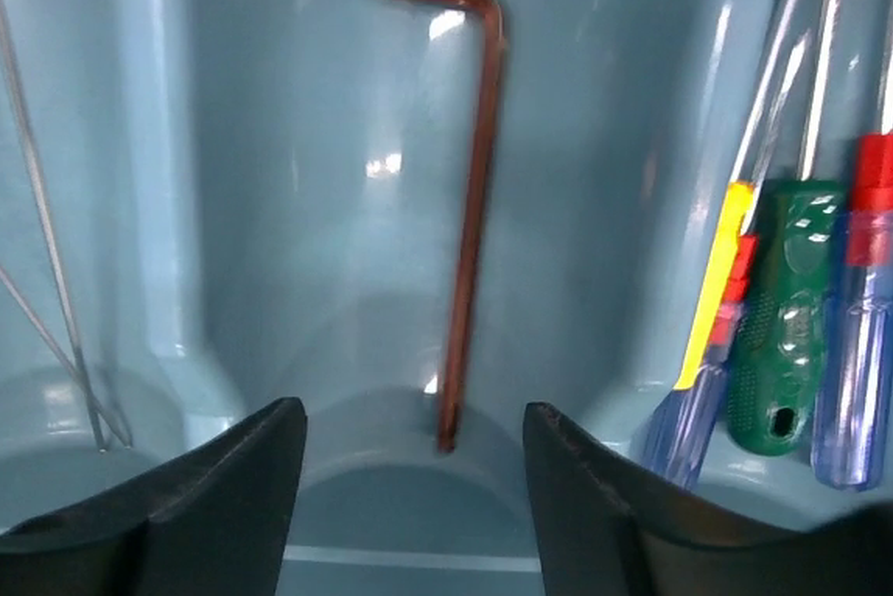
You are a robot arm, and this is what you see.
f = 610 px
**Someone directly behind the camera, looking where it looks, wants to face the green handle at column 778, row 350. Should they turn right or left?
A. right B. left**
A

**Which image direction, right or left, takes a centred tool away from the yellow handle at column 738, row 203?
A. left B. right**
A

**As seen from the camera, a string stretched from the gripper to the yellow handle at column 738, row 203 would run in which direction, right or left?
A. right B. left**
A

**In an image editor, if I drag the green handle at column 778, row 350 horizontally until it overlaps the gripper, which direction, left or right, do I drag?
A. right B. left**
B

